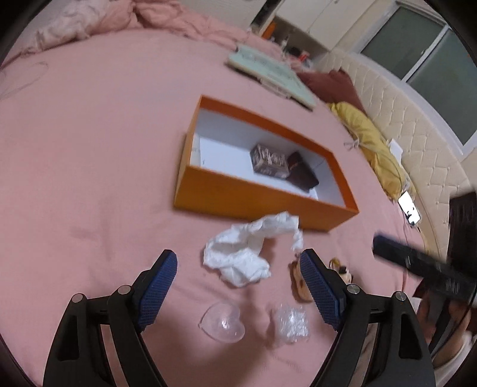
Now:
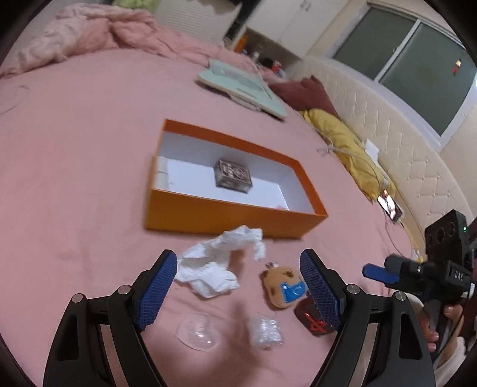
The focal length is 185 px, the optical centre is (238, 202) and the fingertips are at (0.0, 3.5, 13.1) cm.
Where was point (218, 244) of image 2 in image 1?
[257, 230]
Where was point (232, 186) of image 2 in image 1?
[270, 173]
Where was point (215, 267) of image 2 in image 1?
[248, 254]
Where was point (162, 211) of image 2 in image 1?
[196, 191]
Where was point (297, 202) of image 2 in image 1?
[329, 194]
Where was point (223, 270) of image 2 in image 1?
[256, 257]
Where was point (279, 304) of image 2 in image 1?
[306, 296]
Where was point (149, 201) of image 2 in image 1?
[182, 179]
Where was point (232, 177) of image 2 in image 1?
[270, 163]
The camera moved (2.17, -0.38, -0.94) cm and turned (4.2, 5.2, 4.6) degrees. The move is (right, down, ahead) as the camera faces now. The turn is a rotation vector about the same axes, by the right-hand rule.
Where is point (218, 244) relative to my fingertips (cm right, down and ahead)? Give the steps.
In image 1: (257, 230)
Lens distortion: small
Corrected for the turn = (257, 230) rotated by (-4.2, -5.2, -4.6) degrees = (243, 243)
Parallax in x = 243 - 218 = 25 px
Pixels from centre = 243 - 238 = 5 px
Depth = (focal length * move right - pixels from centre * move ahead) / parallax = (185 * 2.17 - 5 * (-0.94)) / 25 = (401.45 - (-4.7)) / 25 = 406.15 / 25 = 16.2 cm
Right of the camera = (x - centre x) * depth / focal length = (218 - 238) * 16.2 / 185 = -1.8 cm
Down from the camera = (y - centre y) * depth / focal length = (244 - 202) * 16.2 / 185 = 3.7 cm
Offset = (right, down, depth) - fingertips = (-1.8, 3.7, 16.2) - (0.0, 3.5, 13.1) = (-1.8, 0.2, 3.1) cm
Between the fingers? no
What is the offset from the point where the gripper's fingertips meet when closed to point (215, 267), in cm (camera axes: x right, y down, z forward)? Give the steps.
In image 1: (248, 254)
Lens distortion: too large to triangulate
Depth by eye ~ 16.0 cm
Right of the camera ~ -2.1 cm
Down from the camera ~ 5.9 cm
Offset = (right, down, depth) - fingertips = (-2.1, 5.9, 16.0) - (0.0, 3.5, 13.1) = (-2.1, 2.4, 2.9) cm
Between the fingers? no
